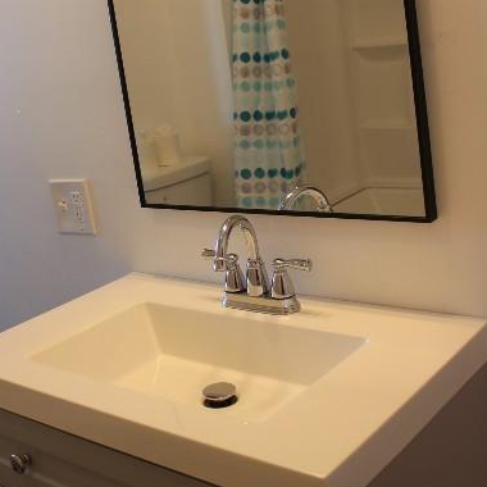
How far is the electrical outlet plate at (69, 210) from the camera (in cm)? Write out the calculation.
Edge pixels: (67, 178), (78, 235)
Physical size: about 13.2 cm
Size in the image = sqrt((78 - 67)^2 + (235 - 178)^2) = 58 px
Focal length: about 840 px
Distance from the camera = focal length * physical size / size in the image = 840 * 13.2 / 58 = 191.2 cm
